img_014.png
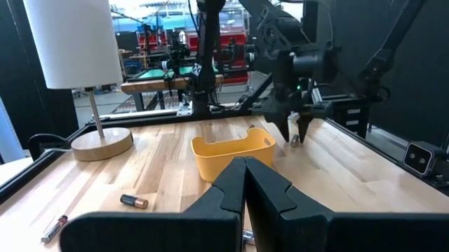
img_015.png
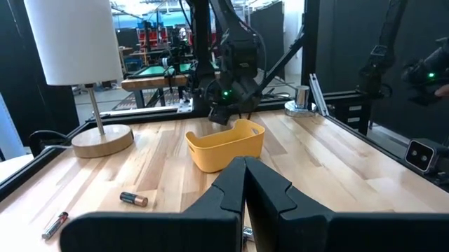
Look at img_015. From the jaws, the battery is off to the left as seen in the photo.
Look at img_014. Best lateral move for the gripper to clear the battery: right.
